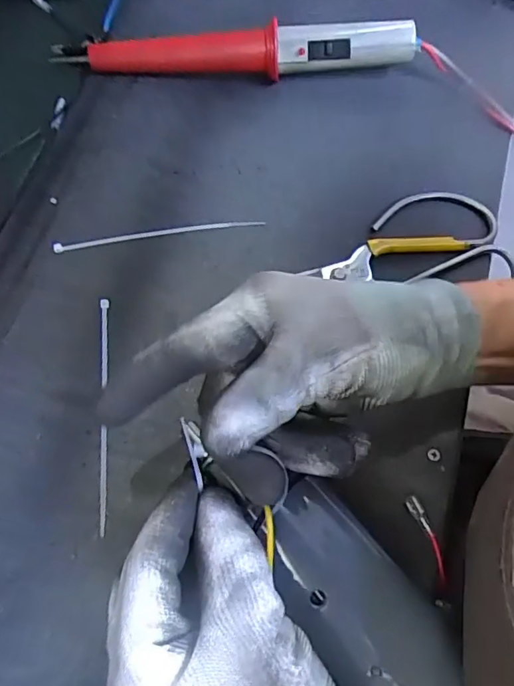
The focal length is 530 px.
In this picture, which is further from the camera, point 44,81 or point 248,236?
point 44,81

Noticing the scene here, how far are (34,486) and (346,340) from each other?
0.712 ft

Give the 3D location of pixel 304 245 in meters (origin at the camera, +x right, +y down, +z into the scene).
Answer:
(0.034, -0.070, 0.380)

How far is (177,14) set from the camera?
0.49m

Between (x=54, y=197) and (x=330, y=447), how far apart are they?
28.9 cm

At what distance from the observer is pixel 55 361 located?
1.124ft

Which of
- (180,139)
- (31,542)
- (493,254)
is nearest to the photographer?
(31,542)

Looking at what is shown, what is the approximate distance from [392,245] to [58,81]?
300mm

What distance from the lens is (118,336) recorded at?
35.1 centimetres

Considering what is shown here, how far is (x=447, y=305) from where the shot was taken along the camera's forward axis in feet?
0.78

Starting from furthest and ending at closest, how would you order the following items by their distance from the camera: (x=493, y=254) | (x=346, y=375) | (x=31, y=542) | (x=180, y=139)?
1. (x=180, y=139)
2. (x=493, y=254)
3. (x=31, y=542)
4. (x=346, y=375)

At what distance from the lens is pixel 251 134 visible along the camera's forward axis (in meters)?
0.41

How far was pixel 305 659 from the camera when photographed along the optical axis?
18.2 centimetres

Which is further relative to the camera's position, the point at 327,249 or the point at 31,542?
the point at 327,249

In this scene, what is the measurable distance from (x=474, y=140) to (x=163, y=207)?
0.25 m

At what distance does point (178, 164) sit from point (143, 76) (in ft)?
0.31

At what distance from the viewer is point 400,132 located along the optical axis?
1.363 feet

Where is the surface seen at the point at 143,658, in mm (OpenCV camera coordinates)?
(-38, 104, 173)

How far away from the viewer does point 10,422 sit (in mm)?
329

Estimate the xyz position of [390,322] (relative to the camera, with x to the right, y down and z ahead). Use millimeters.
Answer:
(57, -9, 223)

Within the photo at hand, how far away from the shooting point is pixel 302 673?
0.18 m

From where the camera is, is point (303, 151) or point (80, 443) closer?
point (80, 443)

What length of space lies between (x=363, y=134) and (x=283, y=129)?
0.208 feet
